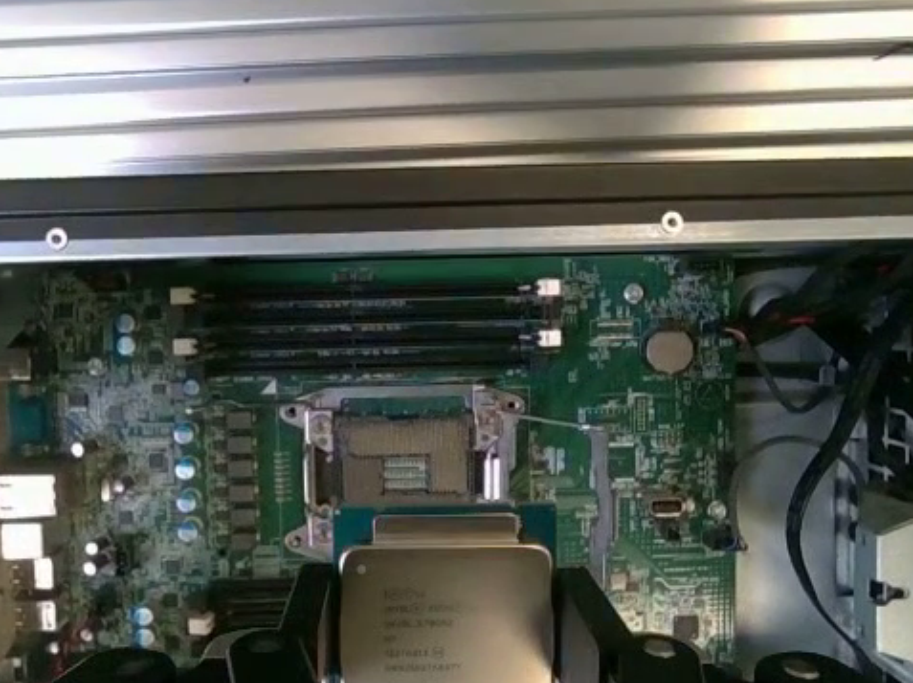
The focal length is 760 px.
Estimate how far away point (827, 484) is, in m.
0.340
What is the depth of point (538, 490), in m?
0.326
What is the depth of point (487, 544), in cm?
13.7
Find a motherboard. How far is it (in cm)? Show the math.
Pixel: (245, 414)
Endpoints: (62, 462), (732, 457)
Size in the image = sqrt((732 - 62)^2 + (462 - 457)^2) = 670 px
Real size: about 28.5 cm
Depth = focal length * real size / size in the image = 760 * 28.5 / 670 = 32.3 cm
